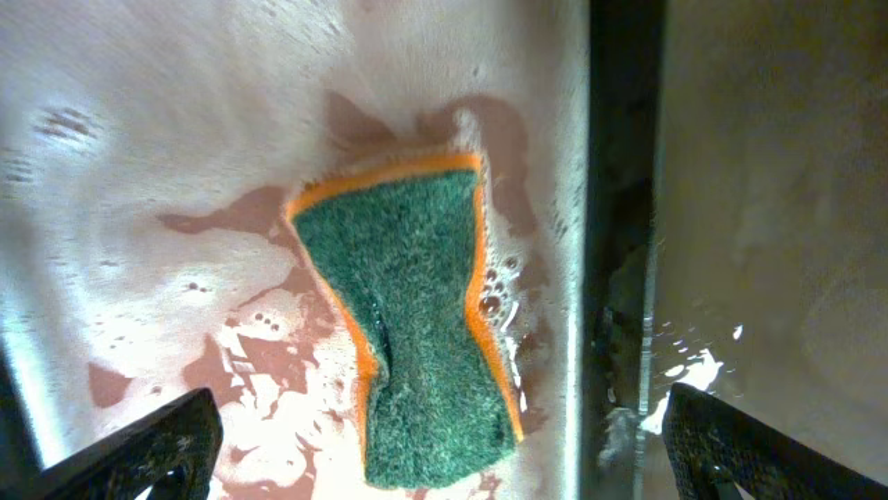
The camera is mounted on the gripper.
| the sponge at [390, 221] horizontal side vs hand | left |
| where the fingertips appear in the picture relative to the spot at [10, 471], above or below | above |
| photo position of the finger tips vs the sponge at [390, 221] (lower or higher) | lower |
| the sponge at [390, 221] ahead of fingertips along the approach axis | 4 centimetres |
